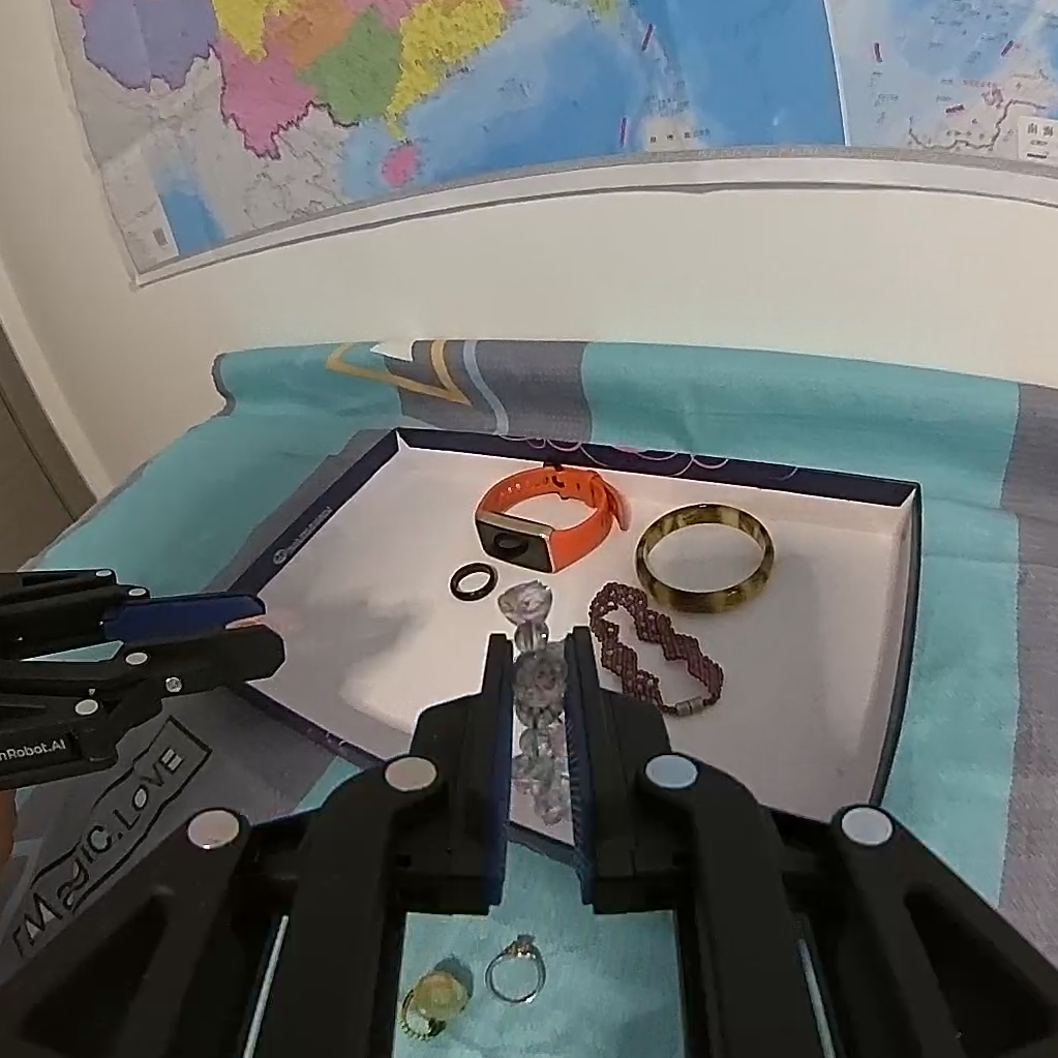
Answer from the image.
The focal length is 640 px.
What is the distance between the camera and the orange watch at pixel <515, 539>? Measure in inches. Around 11.6 inches.
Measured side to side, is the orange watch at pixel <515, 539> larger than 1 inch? Yes.
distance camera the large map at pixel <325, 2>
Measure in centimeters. Around 31.2 centimeters.
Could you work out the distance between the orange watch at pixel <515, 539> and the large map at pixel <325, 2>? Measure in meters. Around 0.374 meters.
